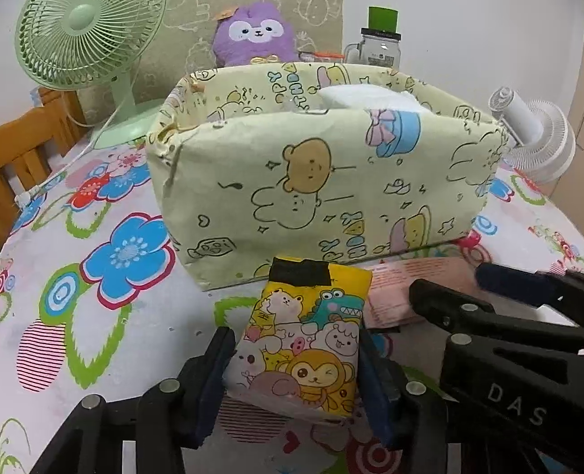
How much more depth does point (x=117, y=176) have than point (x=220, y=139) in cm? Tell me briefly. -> 18.0 cm behind.
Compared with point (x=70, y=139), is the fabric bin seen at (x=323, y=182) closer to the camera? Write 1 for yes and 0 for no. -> 1
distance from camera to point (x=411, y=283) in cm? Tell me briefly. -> About 13.5 cm from the camera.
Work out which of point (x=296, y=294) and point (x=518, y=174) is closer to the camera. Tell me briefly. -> Looks like point (x=296, y=294).
